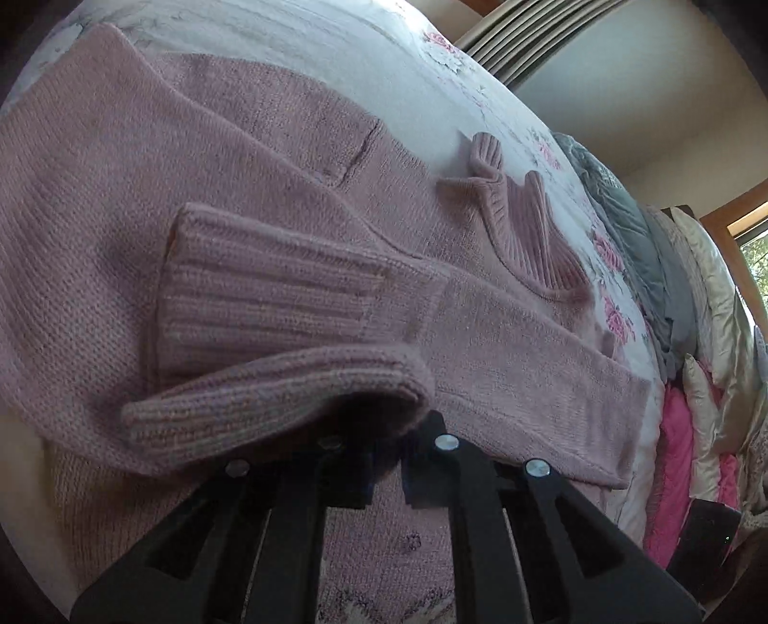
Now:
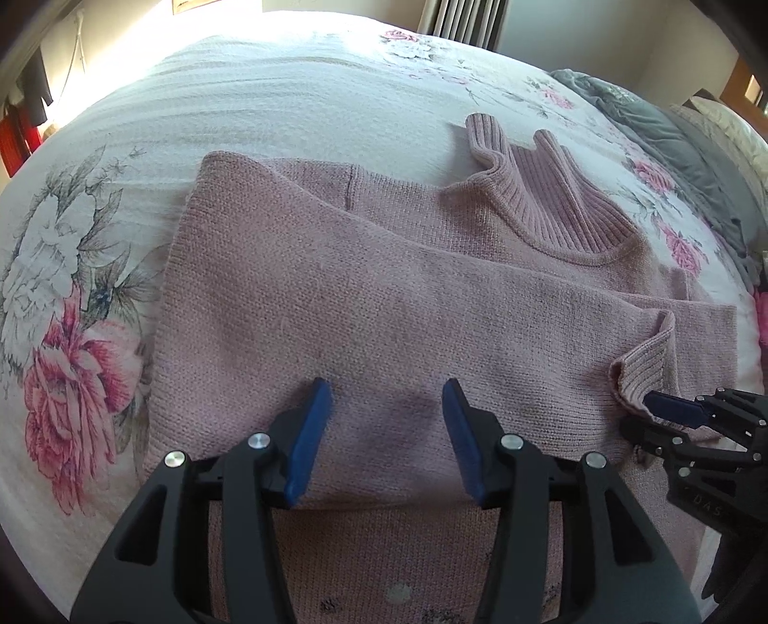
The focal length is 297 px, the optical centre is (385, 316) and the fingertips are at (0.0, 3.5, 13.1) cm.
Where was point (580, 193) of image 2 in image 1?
[549, 236]
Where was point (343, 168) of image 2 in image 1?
[371, 117]
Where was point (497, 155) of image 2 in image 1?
[498, 171]
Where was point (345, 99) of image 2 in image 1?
[383, 66]
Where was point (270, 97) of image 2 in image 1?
[321, 31]
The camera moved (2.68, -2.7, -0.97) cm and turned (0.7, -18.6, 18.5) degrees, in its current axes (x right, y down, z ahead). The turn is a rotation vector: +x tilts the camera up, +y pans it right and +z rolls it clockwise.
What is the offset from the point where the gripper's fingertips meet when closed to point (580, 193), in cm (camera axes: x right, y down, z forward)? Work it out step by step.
Match in image 1: (549, 236)
Lens distortion: too large to triangulate
Depth by eye ~ 21.1 cm
Right of the camera ~ 17.8 cm
Down from the camera ~ -11.3 cm
From the fingertips = (right, down, depth) - fingertips = (17.8, -11.3, 21.1) - (0.0, 3.5, 13.1) = (17.8, -14.8, 8.0) cm
Would closing now pinch that exact spot? no
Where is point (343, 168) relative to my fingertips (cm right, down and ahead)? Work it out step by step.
Match in image 1: (371, 117)
Lens distortion: too large to triangulate
Depth by eye ~ 15.6 cm
Right of the camera ~ -2.4 cm
Down from the camera ~ -8.6 cm
From the fingertips = (right, down, depth) - fingertips = (-2.4, -8.6, 15.6) - (0.0, 3.5, 13.1) = (-2.4, -12.1, 2.5) cm
Would closing now pinch that exact spot? no
